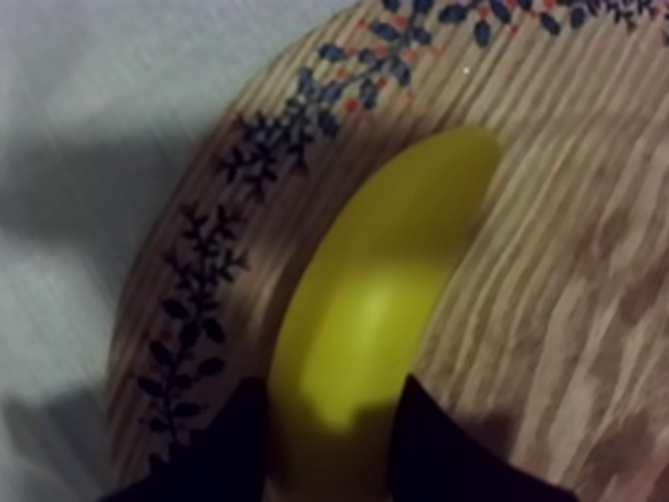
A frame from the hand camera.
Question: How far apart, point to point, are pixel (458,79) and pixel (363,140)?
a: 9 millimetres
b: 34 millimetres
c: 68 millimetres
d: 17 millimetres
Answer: b

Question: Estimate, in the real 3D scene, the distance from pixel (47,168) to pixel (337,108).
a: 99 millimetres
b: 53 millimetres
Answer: a

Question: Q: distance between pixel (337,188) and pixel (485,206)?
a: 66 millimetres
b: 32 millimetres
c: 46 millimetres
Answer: c

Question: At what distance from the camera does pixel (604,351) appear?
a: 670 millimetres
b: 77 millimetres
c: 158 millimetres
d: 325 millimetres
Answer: c

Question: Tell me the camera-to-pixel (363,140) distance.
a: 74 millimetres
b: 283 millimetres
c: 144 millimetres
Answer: c

